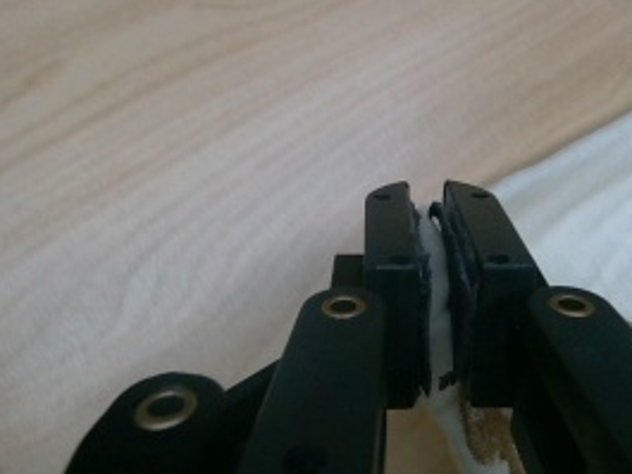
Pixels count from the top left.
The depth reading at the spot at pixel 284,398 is 58mm.
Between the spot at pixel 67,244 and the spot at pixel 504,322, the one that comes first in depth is the spot at pixel 504,322.
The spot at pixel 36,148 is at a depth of 150mm.
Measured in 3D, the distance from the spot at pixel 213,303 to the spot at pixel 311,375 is 75mm.
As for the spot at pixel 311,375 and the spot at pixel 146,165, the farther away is the spot at pixel 146,165.
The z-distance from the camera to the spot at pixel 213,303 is 133mm.
